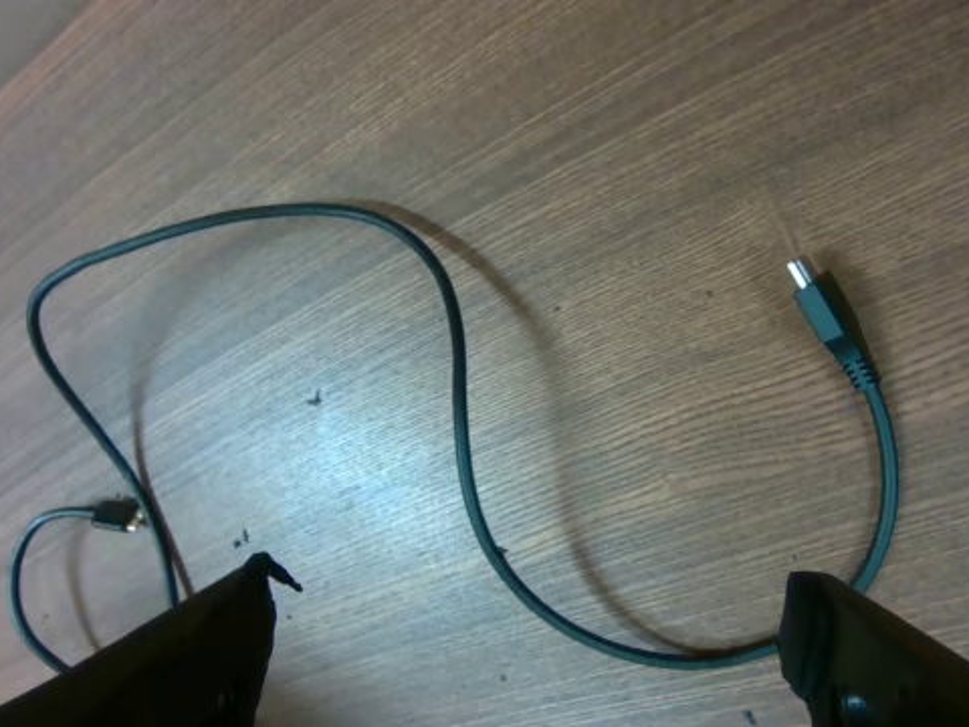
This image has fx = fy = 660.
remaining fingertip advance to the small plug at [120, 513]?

22.5 centimetres.

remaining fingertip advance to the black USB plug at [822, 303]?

14.1 centimetres.

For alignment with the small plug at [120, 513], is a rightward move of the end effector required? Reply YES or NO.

NO.

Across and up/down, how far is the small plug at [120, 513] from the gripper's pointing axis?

23.7 centimetres left, 15.9 centimetres down.

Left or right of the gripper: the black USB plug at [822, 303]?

Right.

